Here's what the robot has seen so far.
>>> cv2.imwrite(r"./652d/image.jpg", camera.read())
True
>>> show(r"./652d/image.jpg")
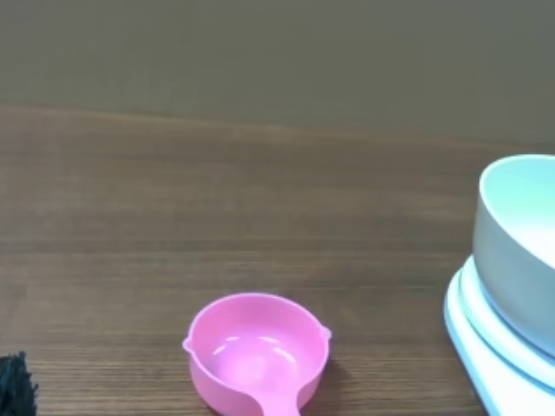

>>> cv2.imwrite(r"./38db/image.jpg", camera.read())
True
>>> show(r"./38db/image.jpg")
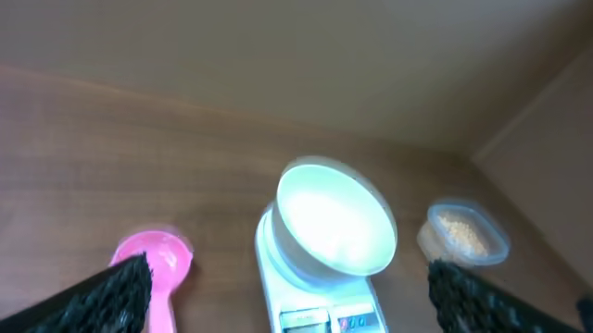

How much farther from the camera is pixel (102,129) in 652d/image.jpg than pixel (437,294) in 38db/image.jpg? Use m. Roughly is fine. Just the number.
0.46
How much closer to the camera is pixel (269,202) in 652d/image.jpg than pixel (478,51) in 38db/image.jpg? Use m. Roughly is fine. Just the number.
0.21
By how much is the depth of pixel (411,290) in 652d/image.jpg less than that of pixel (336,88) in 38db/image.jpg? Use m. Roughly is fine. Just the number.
0.26
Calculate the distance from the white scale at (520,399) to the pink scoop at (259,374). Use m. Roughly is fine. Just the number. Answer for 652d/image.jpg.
0.14
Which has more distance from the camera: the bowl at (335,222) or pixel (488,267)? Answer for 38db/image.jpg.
pixel (488,267)
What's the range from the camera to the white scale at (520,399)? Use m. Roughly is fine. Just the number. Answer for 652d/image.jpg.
0.30
